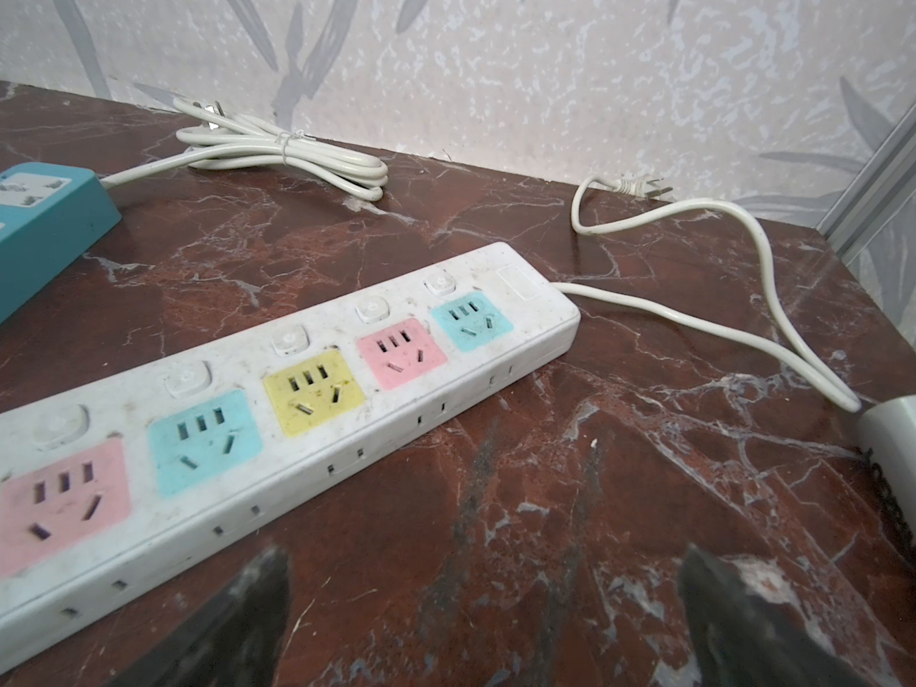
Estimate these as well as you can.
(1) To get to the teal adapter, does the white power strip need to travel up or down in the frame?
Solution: up
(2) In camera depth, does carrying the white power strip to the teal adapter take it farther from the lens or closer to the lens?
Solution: farther
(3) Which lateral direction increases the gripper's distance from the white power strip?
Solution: right
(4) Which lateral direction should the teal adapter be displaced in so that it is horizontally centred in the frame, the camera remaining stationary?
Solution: right
